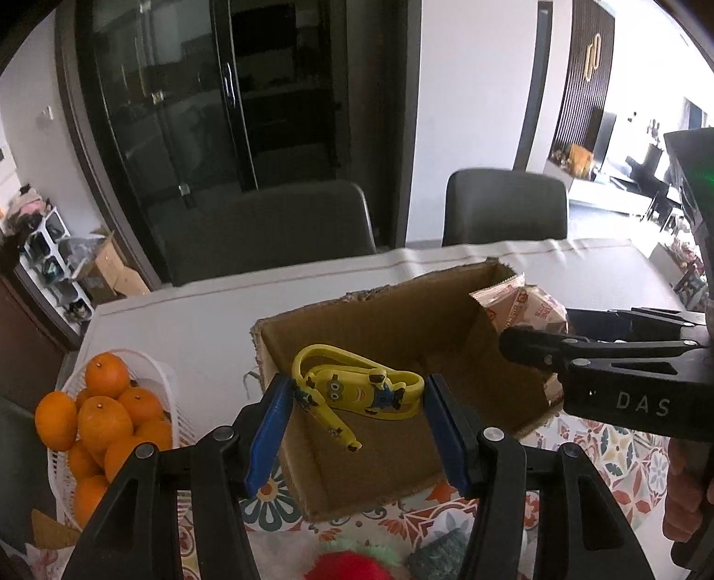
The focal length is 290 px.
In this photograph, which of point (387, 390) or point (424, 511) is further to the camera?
point (424, 511)

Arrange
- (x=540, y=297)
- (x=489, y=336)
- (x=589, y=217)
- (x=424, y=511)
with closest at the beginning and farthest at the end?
1. (x=540, y=297)
2. (x=424, y=511)
3. (x=489, y=336)
4. (x=589, y=217)

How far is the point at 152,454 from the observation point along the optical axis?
5.8cm

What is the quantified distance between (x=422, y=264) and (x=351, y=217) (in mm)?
140

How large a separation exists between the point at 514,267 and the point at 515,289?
1.242 ft

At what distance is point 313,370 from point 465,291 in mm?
195

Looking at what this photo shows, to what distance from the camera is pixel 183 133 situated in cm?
96.2

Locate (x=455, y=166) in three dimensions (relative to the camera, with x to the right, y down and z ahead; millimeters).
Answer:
(481, -613, 1251)

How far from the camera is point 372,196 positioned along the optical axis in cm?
157.4

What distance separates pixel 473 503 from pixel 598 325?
22.7 centimetres

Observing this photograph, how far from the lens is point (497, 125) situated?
1096 mm

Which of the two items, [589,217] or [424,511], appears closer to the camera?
[424,511]

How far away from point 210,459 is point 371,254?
44.7cm

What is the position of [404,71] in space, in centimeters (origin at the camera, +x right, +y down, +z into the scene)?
(18.9, -89.4, 89.8)

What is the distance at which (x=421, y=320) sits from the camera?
26.8 cm

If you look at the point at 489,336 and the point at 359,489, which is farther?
the point at 489,336

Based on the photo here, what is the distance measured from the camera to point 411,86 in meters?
0.93

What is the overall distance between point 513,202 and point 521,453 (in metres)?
0.61

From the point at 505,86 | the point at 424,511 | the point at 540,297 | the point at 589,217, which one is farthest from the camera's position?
the point at 589,217

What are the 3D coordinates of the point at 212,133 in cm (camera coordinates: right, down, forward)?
(-63.7, -70.3, 100.6)

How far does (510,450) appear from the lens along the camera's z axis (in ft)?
0.21

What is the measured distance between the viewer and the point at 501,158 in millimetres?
1241

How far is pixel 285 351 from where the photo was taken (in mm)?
231
